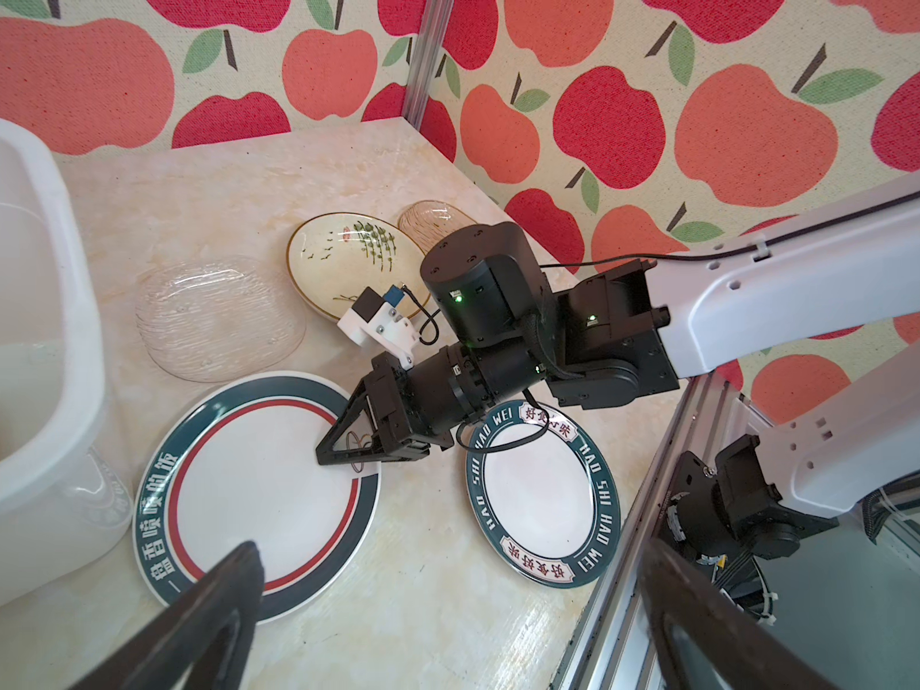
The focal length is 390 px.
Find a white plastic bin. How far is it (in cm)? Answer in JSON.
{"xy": [1, 298], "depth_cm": 28.1}
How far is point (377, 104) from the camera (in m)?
0.76
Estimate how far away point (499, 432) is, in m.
0.43
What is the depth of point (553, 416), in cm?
46.5
